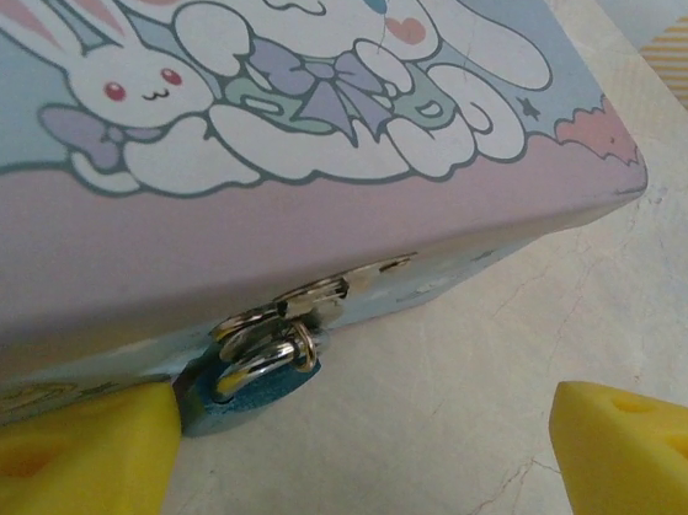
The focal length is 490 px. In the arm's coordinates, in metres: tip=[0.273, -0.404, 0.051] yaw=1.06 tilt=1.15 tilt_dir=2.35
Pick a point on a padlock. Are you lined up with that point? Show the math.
Padlock: at (225, 402)
Spot straight below the gripper: (294, 439)
Gap right in the picture ≈ -0.024 m
Gap up in the picture ≈ 0.000 m
Picture right, in the arm's axes = (cos(yaw), sin(yaw)) = (cos(1.06), sin(1.06)) = (0.489, 0.872)
Picture up, in the arm's axes = (-sin(yaw), cos(yaw)) = (-0.872, 0.489)
Move = gap right * picture right + gap up * picture up = -0.024 * (0.489, 0.872) + 0.000 * (-0.872, 0.489) = (-0.012, -0.021) m
New position = tip + move = (0.273, -0.404) + (-0.012, -0.021) = (0.261, -0.425) m
Length of the move = sqrt((-0.012)^2 + (-0.021)^2) = 0.024 m
Lined up (within 0.02 m)? 0.024 >= 0.02, so no
